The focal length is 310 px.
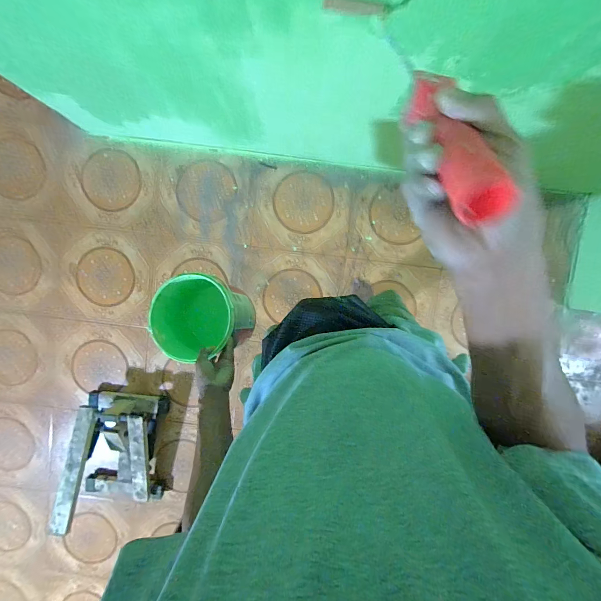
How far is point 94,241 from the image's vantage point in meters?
1.303

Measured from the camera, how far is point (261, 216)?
128.1 cm

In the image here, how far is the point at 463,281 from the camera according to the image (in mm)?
215

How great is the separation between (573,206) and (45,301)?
2194 mm

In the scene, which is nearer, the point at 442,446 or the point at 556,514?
the point at 556,514

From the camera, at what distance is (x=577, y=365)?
4.261ft

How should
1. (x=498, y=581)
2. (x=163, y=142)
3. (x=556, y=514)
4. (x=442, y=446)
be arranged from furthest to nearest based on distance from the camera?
(x=163, y=142) → (x=442, y=446) → (x=556, y=514) → (x=498, y=581)

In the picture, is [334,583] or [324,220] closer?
[334,583]

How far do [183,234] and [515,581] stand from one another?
1362 mm

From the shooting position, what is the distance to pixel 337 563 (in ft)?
0.650

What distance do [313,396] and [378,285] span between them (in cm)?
105.2

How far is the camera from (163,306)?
2.199 feet

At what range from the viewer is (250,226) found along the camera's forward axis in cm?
128.4

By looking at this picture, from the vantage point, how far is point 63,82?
947 millimetres

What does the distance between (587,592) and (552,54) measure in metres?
0.837

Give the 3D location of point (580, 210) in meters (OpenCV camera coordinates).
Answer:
(1.082, -0.345, 1.195)

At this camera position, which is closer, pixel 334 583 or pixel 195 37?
pixel 334 583

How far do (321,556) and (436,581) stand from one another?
0.228 feet

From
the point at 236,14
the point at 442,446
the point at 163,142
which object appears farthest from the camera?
the point at 163,142

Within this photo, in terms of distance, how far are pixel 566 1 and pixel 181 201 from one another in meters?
1.223

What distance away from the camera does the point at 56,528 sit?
117.0 centimetres

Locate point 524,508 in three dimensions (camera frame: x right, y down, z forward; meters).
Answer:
(0.152, 0.141, 0.210)

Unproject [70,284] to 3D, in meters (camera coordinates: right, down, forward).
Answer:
(-0.976, -0.070, 1.315)
